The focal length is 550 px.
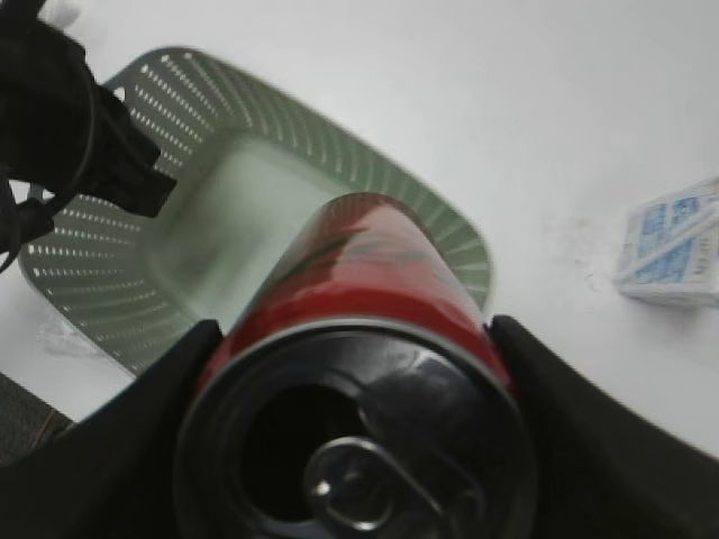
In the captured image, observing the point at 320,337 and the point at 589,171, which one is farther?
the point at 589,171

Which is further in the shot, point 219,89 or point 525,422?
point 219,89

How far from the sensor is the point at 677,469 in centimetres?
6.6

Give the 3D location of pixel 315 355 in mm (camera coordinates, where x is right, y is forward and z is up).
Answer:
(-6, 76, -15)

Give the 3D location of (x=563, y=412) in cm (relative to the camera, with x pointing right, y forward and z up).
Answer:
(2.9, 8.0, -2.4)

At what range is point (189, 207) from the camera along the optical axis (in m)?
0.356

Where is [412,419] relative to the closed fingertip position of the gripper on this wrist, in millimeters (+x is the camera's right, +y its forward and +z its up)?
(8, -45, 2)

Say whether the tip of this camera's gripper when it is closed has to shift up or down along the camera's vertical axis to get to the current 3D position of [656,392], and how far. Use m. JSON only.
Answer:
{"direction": "down", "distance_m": 0.067}

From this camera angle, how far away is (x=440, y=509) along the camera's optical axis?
7.6 cm

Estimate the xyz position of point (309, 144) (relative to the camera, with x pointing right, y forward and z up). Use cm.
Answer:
(-3.2, 34.1, 6.5)

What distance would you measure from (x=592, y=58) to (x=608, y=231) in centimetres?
12.2

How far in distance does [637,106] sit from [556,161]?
0.067m

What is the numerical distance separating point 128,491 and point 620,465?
0.062 m

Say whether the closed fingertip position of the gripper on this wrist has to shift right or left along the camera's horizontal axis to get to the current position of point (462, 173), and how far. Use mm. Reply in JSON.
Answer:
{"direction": "right", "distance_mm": 71}

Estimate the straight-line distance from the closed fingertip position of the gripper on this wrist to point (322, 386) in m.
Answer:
0.044

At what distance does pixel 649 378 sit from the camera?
14.16 inches

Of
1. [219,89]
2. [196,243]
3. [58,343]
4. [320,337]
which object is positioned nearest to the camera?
[320,337]

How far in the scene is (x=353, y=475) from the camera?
7.5cm

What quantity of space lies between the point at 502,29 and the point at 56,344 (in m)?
0.380

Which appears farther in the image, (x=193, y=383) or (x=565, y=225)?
(x=565, y=225)

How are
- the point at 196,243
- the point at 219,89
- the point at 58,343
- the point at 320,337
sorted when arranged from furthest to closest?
the point at 58,343 → the point at 196,243 → the point at 219,89 → the point at 320,337

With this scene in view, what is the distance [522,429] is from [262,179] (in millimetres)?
302

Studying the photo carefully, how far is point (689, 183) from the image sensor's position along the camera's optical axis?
1.220 ft

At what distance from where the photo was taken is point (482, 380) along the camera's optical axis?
0.076 metres

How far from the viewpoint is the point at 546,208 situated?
1.231ft

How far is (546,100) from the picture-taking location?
38.4 centimetres

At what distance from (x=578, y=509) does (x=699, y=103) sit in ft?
1.276
